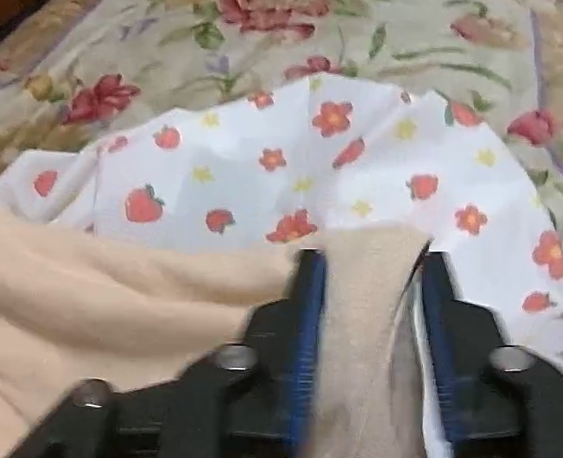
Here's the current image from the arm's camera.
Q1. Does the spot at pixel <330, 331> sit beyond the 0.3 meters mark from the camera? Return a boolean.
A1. False

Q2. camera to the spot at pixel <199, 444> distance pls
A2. About 6.5 centimeters from the camera.

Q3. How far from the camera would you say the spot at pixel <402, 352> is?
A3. Estimated at 10.8 centimeters.

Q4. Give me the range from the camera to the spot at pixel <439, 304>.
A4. 9.5 centimeters from the camera.

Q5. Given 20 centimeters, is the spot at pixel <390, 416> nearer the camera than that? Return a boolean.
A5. True

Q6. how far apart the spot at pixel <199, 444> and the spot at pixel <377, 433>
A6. ~4.9 centimeters

